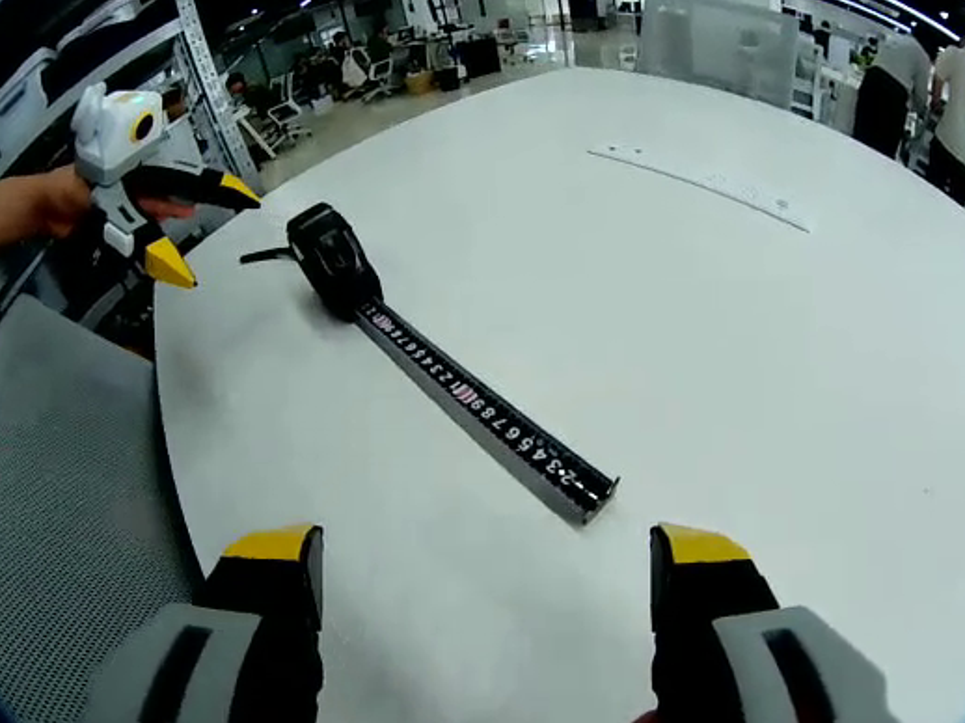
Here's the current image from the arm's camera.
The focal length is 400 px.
[request] If the picture were rotated 270 degrees clockwise, would the numbered blade appear below or above the tape measure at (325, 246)?
[reply] above
[request] If a vertical line swept across the image from left to right, which would it hit last: the tape measure or the numbered blade?
[reply] the numbered blade
